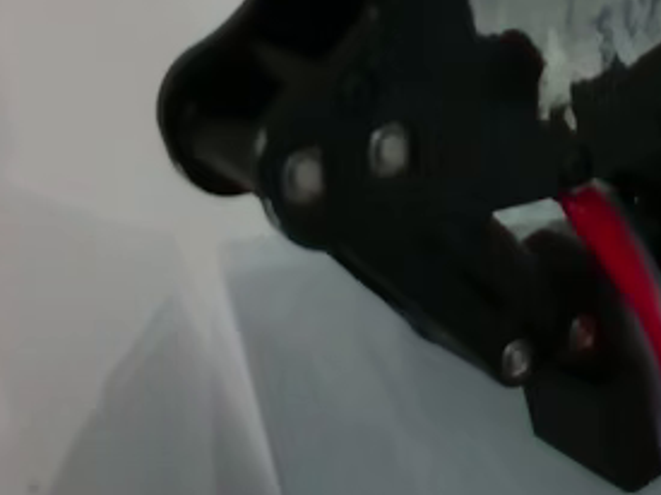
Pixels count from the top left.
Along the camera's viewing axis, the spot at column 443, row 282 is 14.8cm out.
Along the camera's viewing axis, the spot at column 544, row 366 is 16.1cm out.
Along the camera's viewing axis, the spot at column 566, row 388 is 16.5cm out.
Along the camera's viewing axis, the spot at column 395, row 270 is 14.4cm out.
